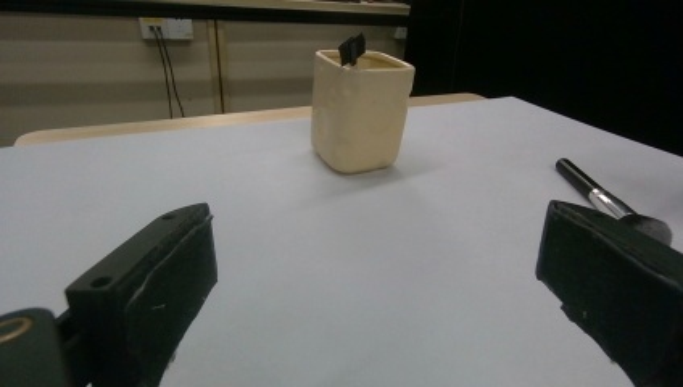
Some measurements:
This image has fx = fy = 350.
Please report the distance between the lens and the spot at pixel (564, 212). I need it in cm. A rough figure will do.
Close to 8 centimetres.
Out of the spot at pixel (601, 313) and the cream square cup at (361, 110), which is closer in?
It's the spot at pixel (601, 313).
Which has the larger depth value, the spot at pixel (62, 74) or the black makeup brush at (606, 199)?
The spot at pixel (62, 74) sits farther back.
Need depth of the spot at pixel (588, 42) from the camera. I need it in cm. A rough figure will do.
Close to 98 centimetres.
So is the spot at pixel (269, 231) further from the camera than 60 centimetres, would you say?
Nope
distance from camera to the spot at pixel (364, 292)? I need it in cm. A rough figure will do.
It's roughly 23 centimetres from the lens.
